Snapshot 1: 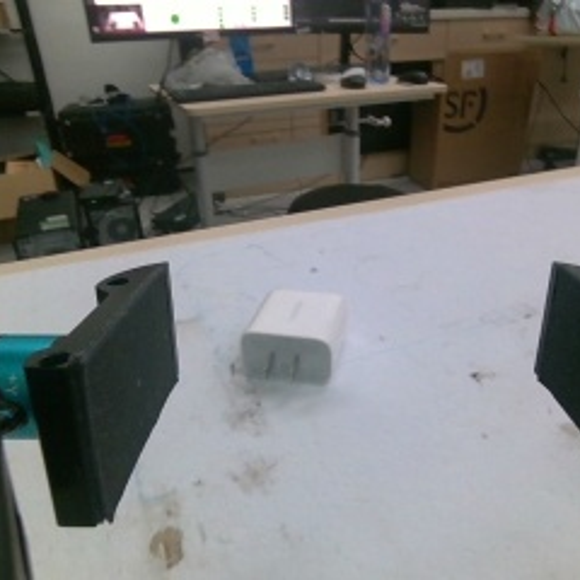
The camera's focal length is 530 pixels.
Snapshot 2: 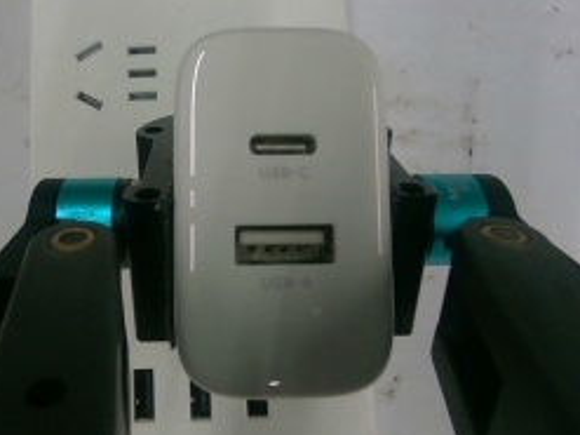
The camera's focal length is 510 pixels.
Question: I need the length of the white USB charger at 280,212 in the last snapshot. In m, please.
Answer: 0.059 m

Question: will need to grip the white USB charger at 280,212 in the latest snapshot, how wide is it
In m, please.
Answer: 0.034 m

